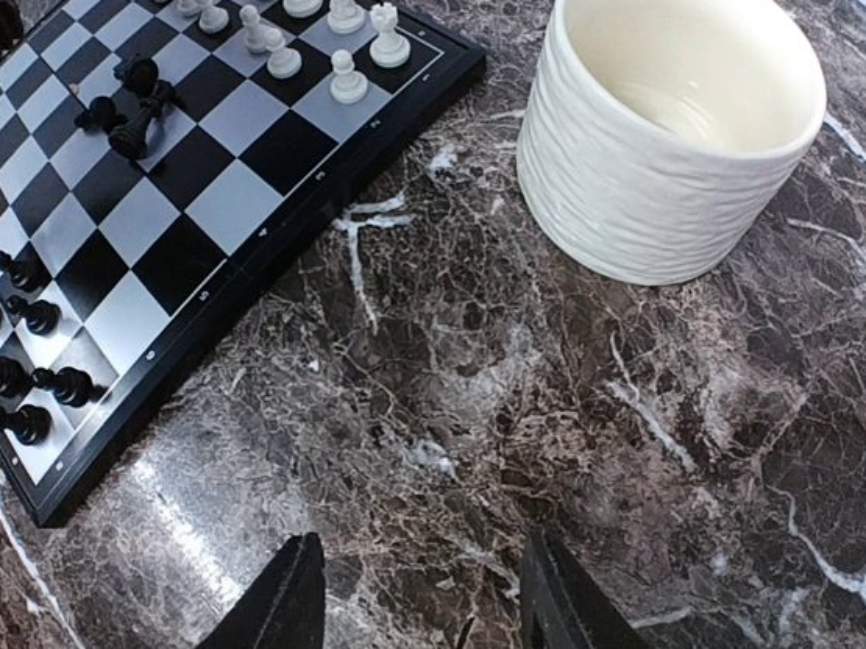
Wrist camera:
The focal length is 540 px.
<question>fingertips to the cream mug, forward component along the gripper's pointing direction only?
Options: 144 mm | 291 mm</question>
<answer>144 mm</answer>
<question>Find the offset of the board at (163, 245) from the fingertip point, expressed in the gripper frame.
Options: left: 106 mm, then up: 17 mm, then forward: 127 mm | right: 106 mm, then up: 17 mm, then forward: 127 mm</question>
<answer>left: 106 mm, then up: 17 mm, then forward: 127 mm</answer>
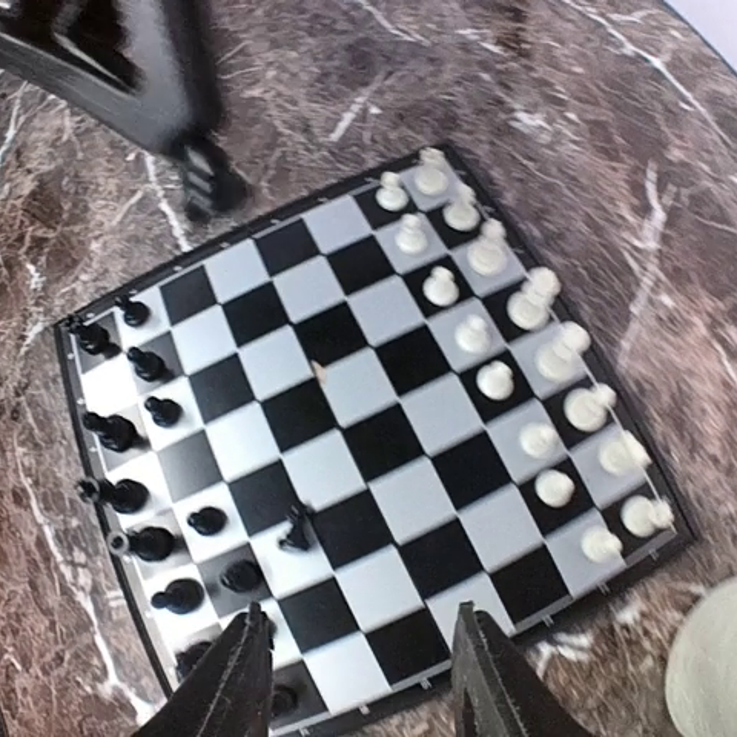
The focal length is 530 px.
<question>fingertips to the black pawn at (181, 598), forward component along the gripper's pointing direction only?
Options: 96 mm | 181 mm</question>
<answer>96 mm</answer>
